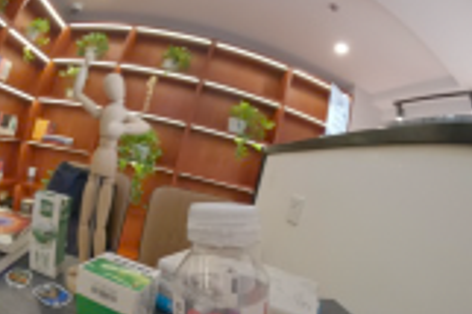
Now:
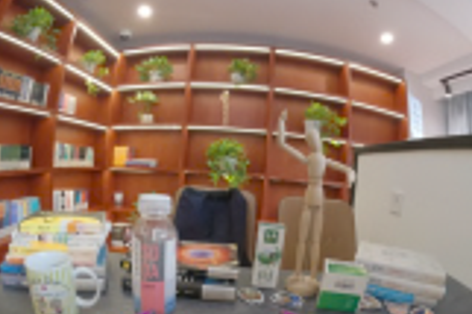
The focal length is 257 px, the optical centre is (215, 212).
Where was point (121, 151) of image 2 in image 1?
[42, 124]
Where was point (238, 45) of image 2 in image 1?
[180, 33]
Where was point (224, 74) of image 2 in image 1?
[157, 60]
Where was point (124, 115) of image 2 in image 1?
[53, 89]
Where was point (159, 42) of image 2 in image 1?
[106, 20]
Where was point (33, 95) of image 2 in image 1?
out of view
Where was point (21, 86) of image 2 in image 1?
out of view
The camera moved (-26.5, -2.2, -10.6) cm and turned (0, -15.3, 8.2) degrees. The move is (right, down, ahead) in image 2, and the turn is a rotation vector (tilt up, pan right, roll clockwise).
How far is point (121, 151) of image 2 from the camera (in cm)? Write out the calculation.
Same point in image 1: (42, 124)
Lens distortion: too large to triangulate
Depth by eye ≈ 243.7 cm
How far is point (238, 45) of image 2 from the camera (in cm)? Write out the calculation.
Same point in image 1: (180, 33)
Lens distortion: too large to triangulate
Depth by eye ≈ 209.2 cm
